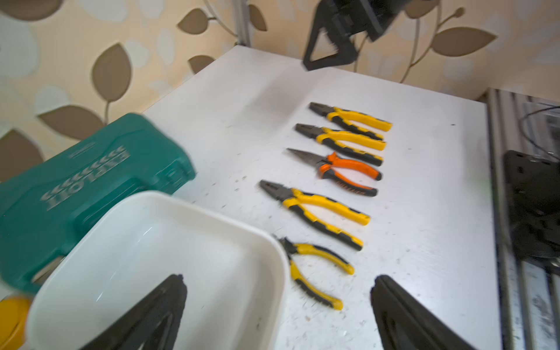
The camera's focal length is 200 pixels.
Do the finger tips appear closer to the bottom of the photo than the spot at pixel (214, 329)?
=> No.
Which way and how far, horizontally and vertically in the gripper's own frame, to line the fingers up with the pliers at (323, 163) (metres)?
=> Move 0.077 metres to the right and 0.051 metres down.
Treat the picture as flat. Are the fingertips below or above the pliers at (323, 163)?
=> The fingertips appear below the pliers at (323, 163) in the picture.
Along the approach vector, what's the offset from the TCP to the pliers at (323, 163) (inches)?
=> The pliers at (323, 163): 9.8 inches.
